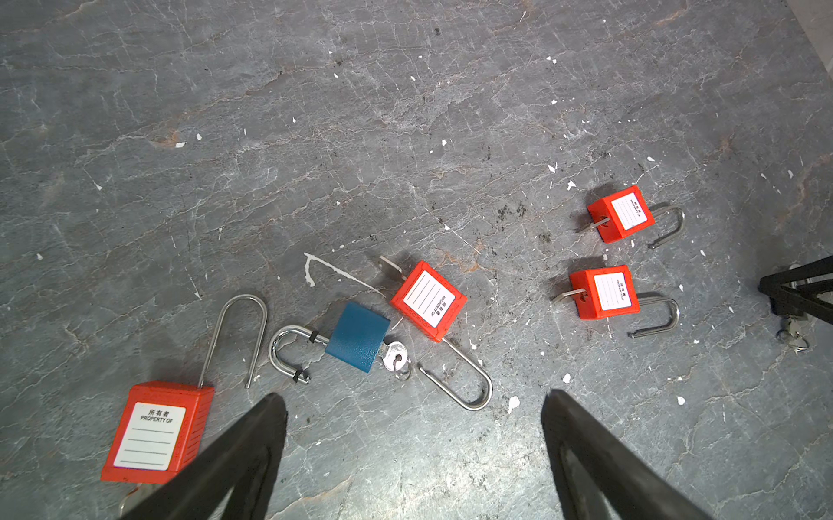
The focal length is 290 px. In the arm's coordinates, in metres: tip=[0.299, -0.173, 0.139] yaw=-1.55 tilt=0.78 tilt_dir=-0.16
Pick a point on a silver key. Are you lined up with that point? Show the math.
Silver key: pixel (396, 355)
Going straight down, the gripper lands at: (381, 375)
Error right in the picture ~ 0.010 m
Error up in the picture ~ 0.013 m
Picture right, in the arm's axes = (cos(yaw), sin(yaw)) = (cos(-1.55), sin(-1.55)) = (0.021, -1.000)
Picture up, in the arm's axes = (-sin(yaw), cos(yaw)) = (1.000, 0.021)
Move = error right * picture right + error up * picture up = 0.010 * (0.021, -1.000) + 0.013 * (1.000, 0.021) = (0.013, -0.010) m
Goal = tip + move = (0.299, -0.173) + (0.013, -0.010) = (0.312, -0.183) m
Length of the move = sqrt(0.013**2 + (-0.010)**2) = 0.016 m
Lined up (within 0.02 m)? 0.016 < 0.02, so yes
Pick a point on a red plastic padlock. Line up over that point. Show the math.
Red plastic padlock: pixel (428, 299)
Going straight down, the gripper lands at: (381, 375)
Error right in the picture ~ 0.031 m
Error up in the picture ~ 0.049 m
Picture right, in the arm's axes = (cos(yaw), sin(yaw)) = (cos(-1.55), sin(-1.55)) = (0.021, -1.000)
Picture up, in the arm's axes = (-sin(yaw), cos(yaw)) = (1.000, 0.021)
Move = error right * picture right + error up * picture up = 0.031 * (0.021, -1.000) + 0.049 * (1.000, 0.021) = (0.050, -0.030) m
Goal = tip + move = (0.299, -0.173) + (0.050, -0.030) = (0.349, -0.203) m
Length of the move = sqrt(0.050**2 + (-0.030)**2) = 0.058 m
Lined up before the move (within 0.02 m)? 0.058 >= 0.02, so no
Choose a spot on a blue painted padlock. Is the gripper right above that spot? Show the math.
Blue painted padlock: pixel (358, 335)
Going straight down, the gripper lands at: (381, 375)
Error right in the picture ~ -0.018 m
Error up in the picture ~ 0.026 m
Picture right, in the arm's axes = (cos(yaw), sin(yaw)) = (cos(-1.55), sin(-1.55)) = (0.021, -1.000)
Picture up, in the arm's axes = (-sin(yaw), cos(yaw)) = (1.000, 0.021)
Move = error right * picture right + error up * picture up = -0.018 * (0.021, -1.000) + 0.026 * (1.000, 0.021) = (0.026, 0.019) m
Goal = tip + move = (0.299, -0.173) + (0.026, 0.019) = (0.325, -0.154) m
Length of the move = sqrt(0.026**2 + 0.019**2) = 0.032 m
Lined up (within 0.02 m)? 0.032 >= 0.02, so no
